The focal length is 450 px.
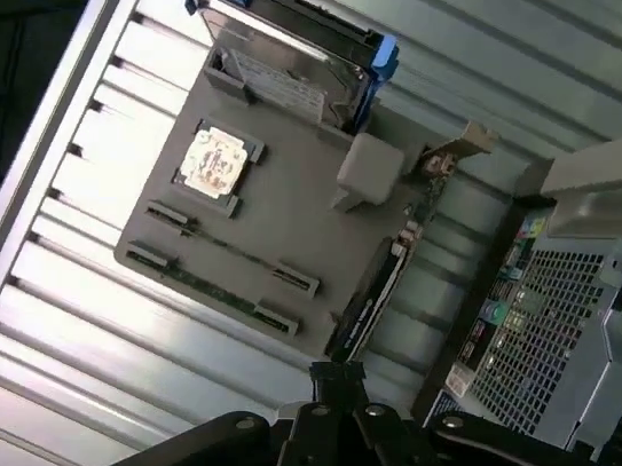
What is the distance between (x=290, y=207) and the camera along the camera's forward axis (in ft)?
1.186

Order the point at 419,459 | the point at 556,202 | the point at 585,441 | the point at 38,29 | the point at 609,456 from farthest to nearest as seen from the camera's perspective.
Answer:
the point at 38,29
the point at 609,456
the point at 556,202
the point at 585,441
the point at 419,459

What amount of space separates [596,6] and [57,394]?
1.821ft

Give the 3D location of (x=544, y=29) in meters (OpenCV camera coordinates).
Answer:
(0.196, -0.171, 0.373)

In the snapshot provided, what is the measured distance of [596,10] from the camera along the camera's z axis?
0.375 m

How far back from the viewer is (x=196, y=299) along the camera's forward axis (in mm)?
360

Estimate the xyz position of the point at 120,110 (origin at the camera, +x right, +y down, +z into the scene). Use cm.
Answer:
(-15.5, -10.0, 37.0)

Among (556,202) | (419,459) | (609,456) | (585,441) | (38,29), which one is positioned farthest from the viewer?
(38,29)

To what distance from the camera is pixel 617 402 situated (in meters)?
0.205

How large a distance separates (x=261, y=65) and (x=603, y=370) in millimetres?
241

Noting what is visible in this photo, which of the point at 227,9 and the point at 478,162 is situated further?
the point at 478,162

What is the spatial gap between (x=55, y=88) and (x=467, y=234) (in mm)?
359

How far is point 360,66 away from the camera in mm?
217

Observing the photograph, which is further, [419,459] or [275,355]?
[275,355]

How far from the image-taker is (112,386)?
37.2 centimetres

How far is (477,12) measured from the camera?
373mm

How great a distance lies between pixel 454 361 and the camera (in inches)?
13.99

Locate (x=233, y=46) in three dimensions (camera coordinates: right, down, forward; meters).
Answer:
(-0.045, -0.107, 0.260)

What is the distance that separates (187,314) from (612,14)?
0.436 metres

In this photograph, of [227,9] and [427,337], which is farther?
[427,337]

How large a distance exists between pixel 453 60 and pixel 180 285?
11.33 inches

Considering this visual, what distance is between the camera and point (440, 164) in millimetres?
298

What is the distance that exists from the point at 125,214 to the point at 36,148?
0.091 metres
